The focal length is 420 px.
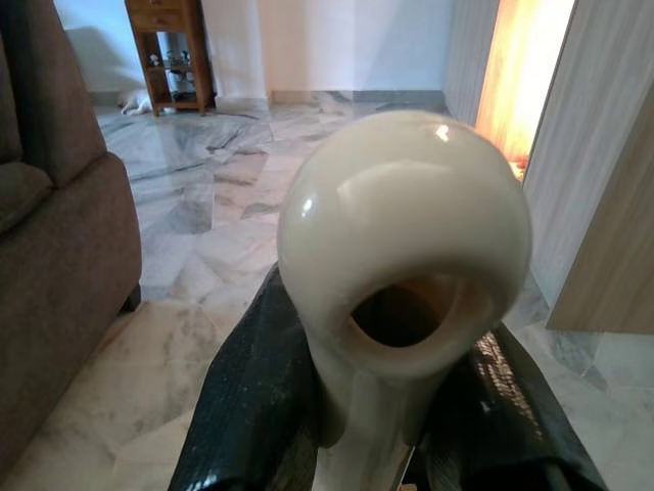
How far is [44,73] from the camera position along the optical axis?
78.8cm

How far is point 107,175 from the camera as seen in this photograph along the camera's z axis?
91.4cm

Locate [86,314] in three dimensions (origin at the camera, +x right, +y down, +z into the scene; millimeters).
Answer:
(-514, 143, 877)

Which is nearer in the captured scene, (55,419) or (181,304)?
(55,419)

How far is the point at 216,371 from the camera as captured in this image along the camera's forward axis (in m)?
0.06

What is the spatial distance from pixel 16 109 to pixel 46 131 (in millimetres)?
55

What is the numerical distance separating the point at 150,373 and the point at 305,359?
105.2 cm

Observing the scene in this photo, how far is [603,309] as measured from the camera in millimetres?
1027

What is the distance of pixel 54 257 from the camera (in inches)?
31.24

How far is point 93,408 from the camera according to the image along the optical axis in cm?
91.3

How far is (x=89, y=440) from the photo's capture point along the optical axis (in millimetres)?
856

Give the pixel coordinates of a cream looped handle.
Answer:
[404, 257]

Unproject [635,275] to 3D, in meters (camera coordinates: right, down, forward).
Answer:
(0.705, 0.067, 0.960)

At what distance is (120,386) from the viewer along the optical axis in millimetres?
959

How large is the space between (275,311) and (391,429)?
1.06 inches

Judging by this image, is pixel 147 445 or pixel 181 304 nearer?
pixel 147 445

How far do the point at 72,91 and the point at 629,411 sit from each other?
4.385 feet
